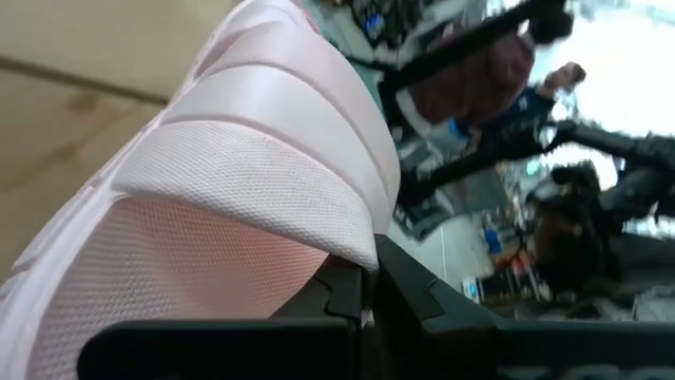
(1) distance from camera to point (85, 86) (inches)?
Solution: 15 inches or so.
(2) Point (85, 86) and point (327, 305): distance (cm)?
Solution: Around 45 centimeters.
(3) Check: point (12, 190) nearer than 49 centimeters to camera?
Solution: yes
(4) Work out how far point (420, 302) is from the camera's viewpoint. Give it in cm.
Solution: The camera is 6 centimeters from point (420, 302).
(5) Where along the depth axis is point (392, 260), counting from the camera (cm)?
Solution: About 8 centimeters.
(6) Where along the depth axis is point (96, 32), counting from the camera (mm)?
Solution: Its depth is about 416 millimeters.
